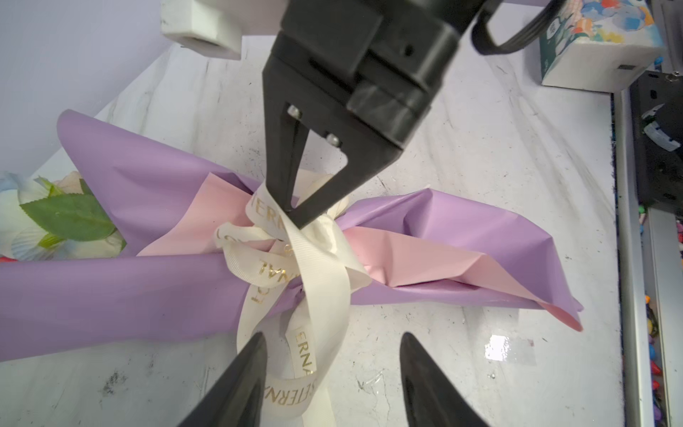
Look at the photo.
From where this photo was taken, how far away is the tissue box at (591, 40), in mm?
Depth: 276 mm.
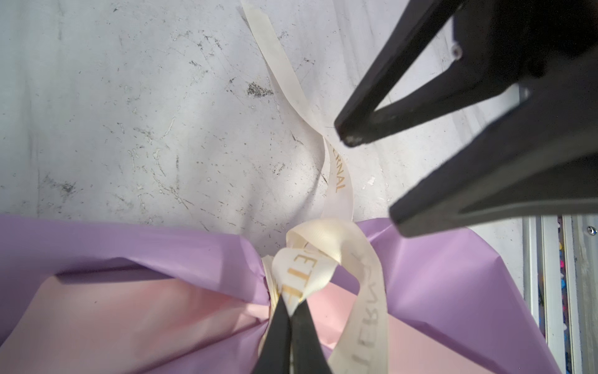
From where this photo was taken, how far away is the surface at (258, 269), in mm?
Depth: 138 mm.
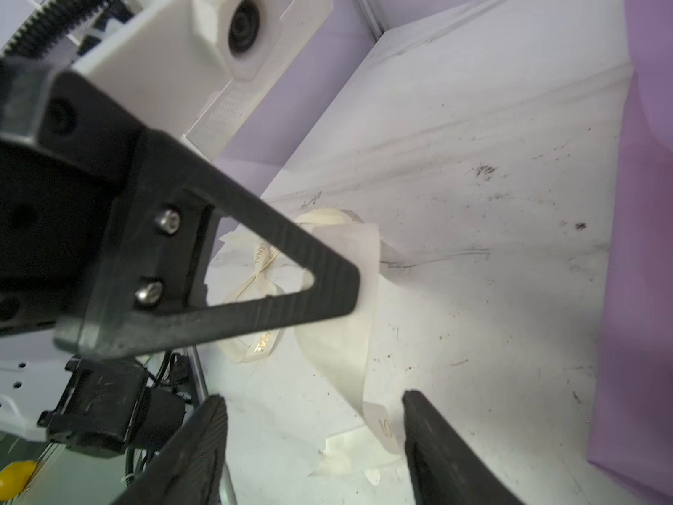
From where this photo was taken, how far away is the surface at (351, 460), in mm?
Depth: 236 mm.
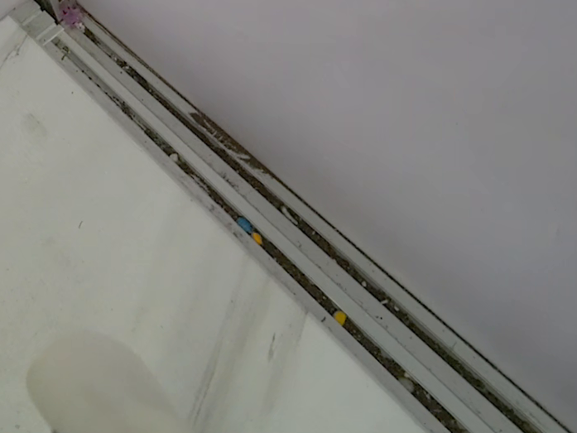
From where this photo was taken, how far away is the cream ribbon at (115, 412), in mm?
Depth: 91 mm.
